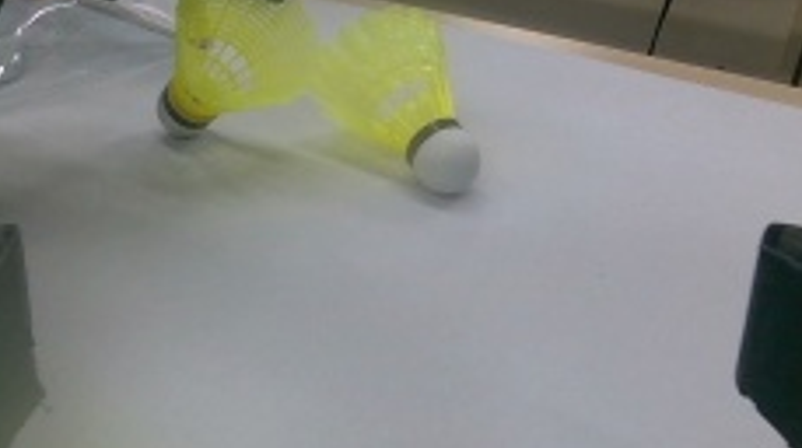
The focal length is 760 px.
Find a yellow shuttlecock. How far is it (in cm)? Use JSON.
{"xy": [383, 82], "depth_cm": 31.6}
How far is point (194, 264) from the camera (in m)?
0.262
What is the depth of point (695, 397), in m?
0.207
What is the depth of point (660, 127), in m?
0.368
